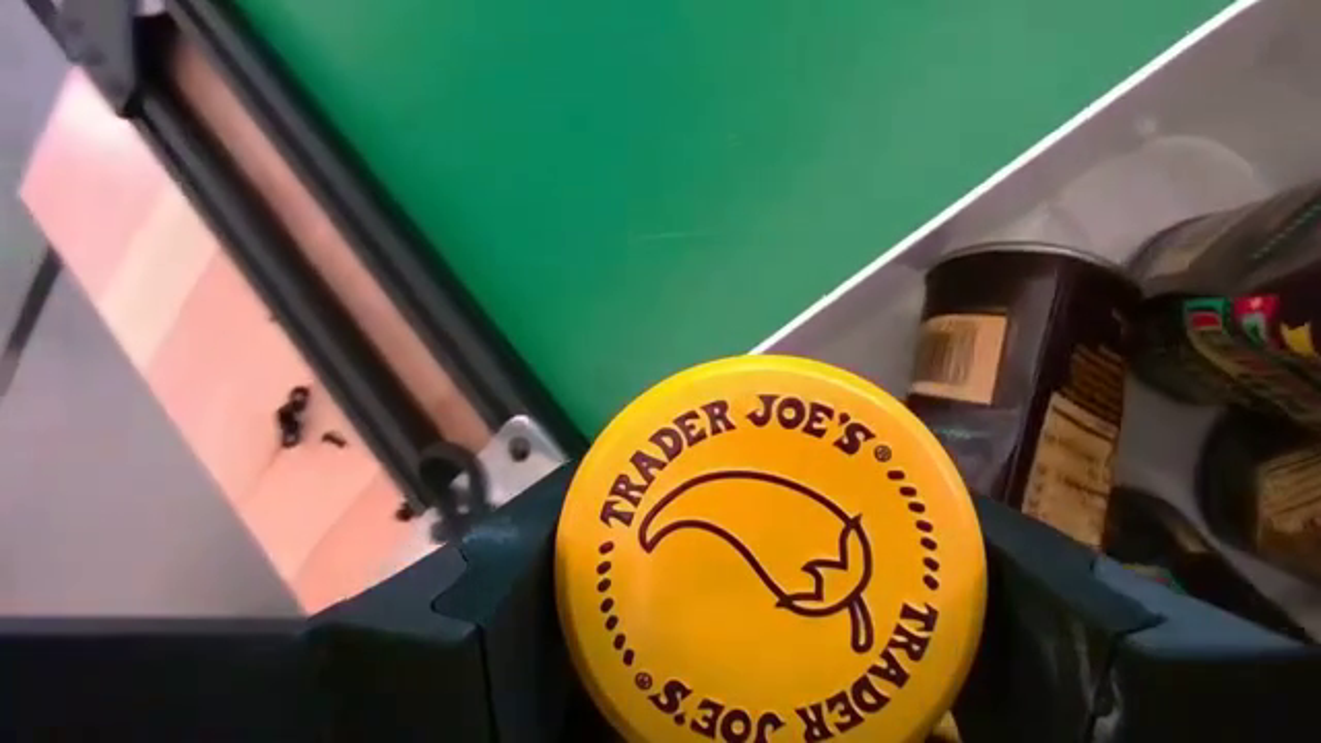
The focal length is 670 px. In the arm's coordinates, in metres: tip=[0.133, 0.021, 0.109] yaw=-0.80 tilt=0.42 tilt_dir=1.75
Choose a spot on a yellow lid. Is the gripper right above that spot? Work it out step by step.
Yellow lid: at (768, 556)
Where the gripper would land: (825, 395)
Error right in the image ≈ 0.015 m, after correcting for the viewing angle (in raw pixels, the point is left of the landing spot)
Error up in the image ≈ 0.005 m, after correcting for the viewing angle (in raw pixels, the point is below the landing spot)
Image right, in the arm's axes = (cos(yaw), sin(yaw)) = (cos(-0.80), sin(-0.80)) = (0.697, -0.717)
Image up, in the arm's axes = (-sin(yaw), cos(yaw)) = (0.717, 0.697)
Move = error right × image right + error up × image up = 0.015 × (0.697, -0.717) + 0.005 × (0.717, 0.697) = (0.014, -0.007) m
Goal = tip + move = (0.133, 0.021) + (0.014, -0.007) = (0.147, 0.014) m
Distance to move = √(0.014² + (-0.007)²) = 0.016 m
Lined up (within 0.02 m)? 0.016 < 0.02, so yes
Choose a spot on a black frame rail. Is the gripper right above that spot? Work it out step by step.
Black frame rail: at (304, 273)
Where the gripper would land: (825, 395)
Error right in the image ≈ -0.213 m
Error up in the image ≈ 0.042 m
Image right, in the arm's axes = (cos(yaw), sin(yaw)) = (cos(-0.80), sin(-0.80)) = (0.697, -0.717)
Image up, in the arm's axes = (-sin(yaw), cos(yaw)) = (0.717, 0.697)
Move = error right × image right + error up × image up = -0.213 × (0.697, -0.717) + 0.042 × (0.717, 0.697) = (-0.118, 0.182) m
Goal = tip + move = (0.133, 0.021) + (-0.118, 0.182) = (0.015, 0.203) m
Distance to move = √((-0.118)² + 0.182²) = 0.217 m
Lined up (within 0.02 m)? 0.217 ≥ 0.02, so no
